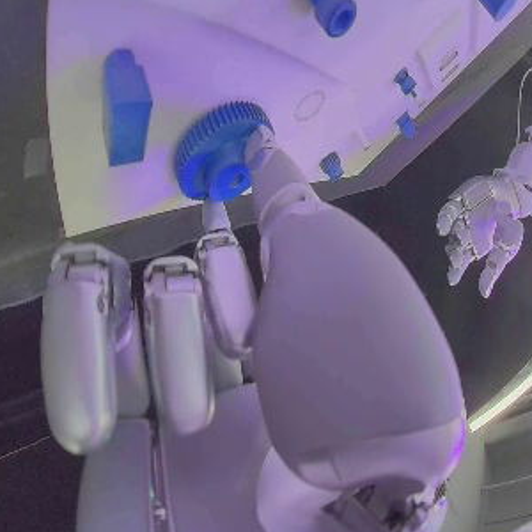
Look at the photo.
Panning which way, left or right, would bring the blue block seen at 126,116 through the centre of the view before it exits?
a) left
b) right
a)
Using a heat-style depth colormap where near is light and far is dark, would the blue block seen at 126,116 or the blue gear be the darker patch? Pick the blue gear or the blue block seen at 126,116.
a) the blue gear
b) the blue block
a)
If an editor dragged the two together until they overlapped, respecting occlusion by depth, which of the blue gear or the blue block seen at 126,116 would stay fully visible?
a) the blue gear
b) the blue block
b)
